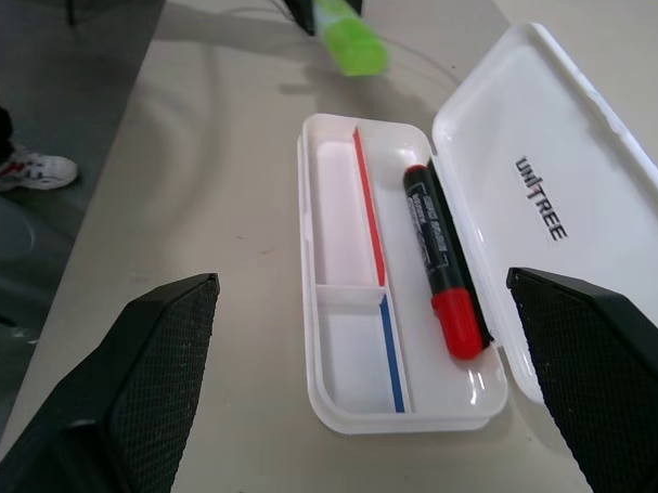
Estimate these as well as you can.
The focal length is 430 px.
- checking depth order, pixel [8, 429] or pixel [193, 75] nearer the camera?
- pixel [8, 429]
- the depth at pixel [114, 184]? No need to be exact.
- around 247 millimeters
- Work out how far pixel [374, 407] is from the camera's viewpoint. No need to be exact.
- around 186 millimeters
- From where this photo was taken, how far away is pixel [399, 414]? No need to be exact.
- around 175 millimeters
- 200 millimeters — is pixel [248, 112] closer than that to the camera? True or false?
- false
